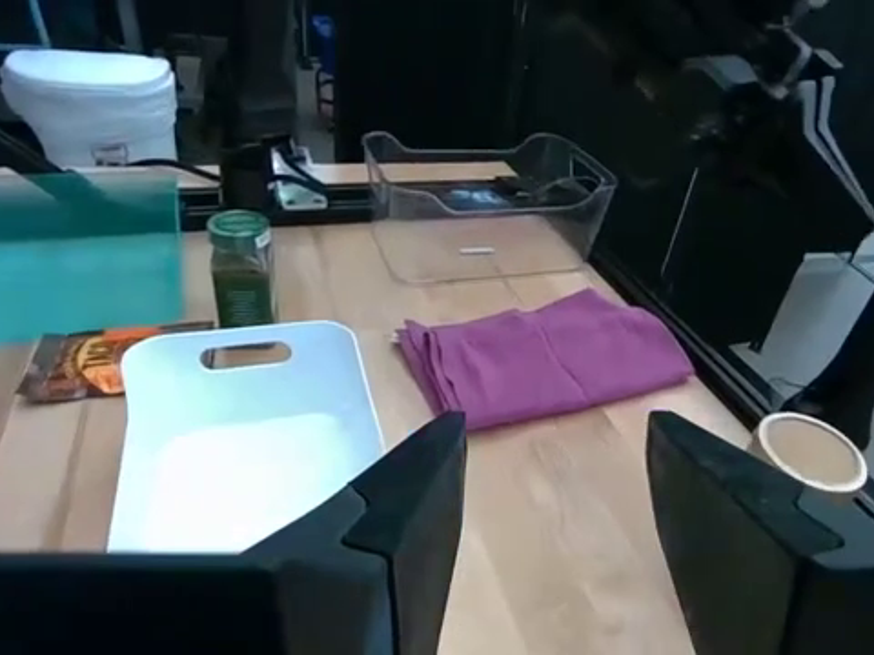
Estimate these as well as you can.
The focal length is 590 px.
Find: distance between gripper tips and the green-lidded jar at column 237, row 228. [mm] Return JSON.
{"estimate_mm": 404}

